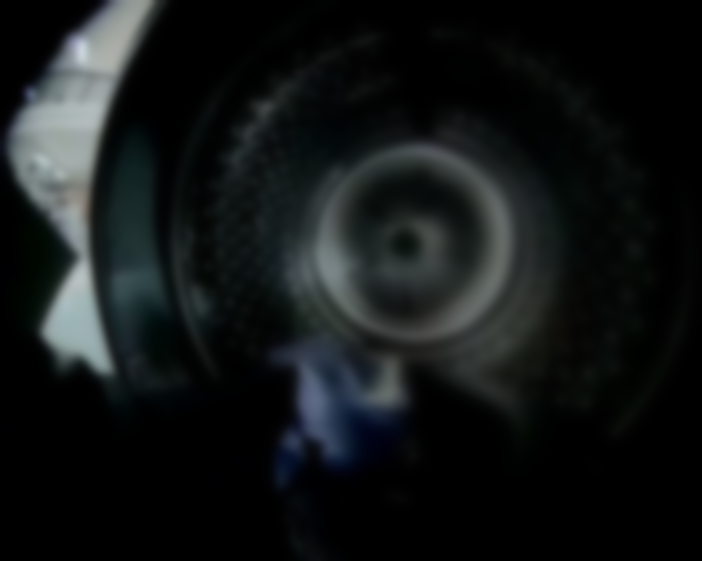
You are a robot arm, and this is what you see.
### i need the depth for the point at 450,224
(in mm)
Maybe 353 mm.

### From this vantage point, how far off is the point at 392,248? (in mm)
418 mm from the camera.

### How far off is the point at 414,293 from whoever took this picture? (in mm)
Roughly 417 mm from the viewpoint.

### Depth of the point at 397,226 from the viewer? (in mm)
About 401 mm from the camera.

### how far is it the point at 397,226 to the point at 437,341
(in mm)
Somewhere around 309 mm.

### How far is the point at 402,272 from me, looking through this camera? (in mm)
421 mm.

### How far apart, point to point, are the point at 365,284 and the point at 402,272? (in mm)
About 102 mm.

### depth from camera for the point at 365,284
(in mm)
452 mm from the camera.

